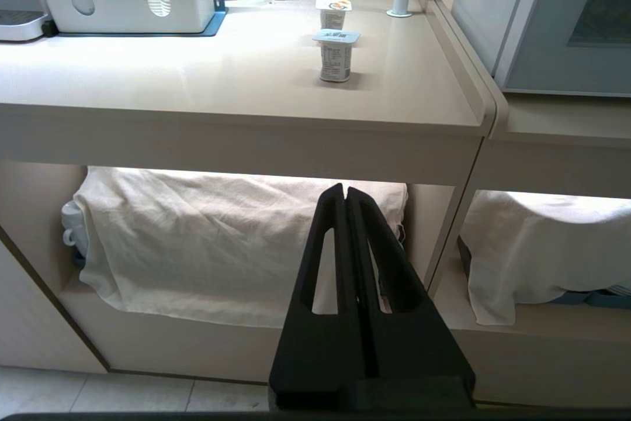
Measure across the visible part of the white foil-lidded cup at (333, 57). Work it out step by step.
Real span ≈ 7.2 cm
Endpoints: (331, 81), (337, 29)
Span in pixels = √((337 - 331)² + (81 - 29)²) = 52 px
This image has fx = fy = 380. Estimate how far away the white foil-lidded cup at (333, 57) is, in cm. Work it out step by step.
Depth = focal length · real span / span in pixels = 380 · 7.2 / 52 = 52.6 cm
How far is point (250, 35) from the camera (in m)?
0.722
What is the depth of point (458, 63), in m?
0.578
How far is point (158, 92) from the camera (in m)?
0.539
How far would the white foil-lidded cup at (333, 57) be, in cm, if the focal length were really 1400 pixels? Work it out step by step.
Depth = focal length · real span / span in pixels = 1400 · 7.2 / 52 = 193.8 cm
